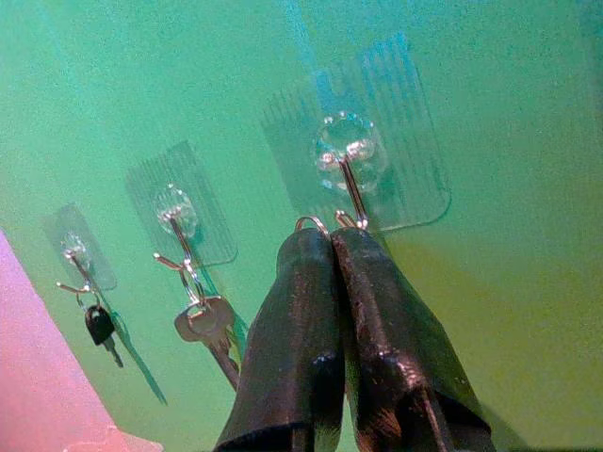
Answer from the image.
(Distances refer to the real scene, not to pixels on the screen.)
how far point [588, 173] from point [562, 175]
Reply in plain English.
The 3D distance between point [588, 173] and point [562, 175] comes to 0.5 centimetres.
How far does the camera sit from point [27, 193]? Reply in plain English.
The depth of point [27, 193] is 23.7 centimetres.
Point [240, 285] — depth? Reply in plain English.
In camera coordinates, point [240, 285] has a depth of 16.7 centimetres.
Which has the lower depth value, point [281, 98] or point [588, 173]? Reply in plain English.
From the camera's viewpoint, the closer of point [281, 98] and point [588, 173] is point [588, 173].
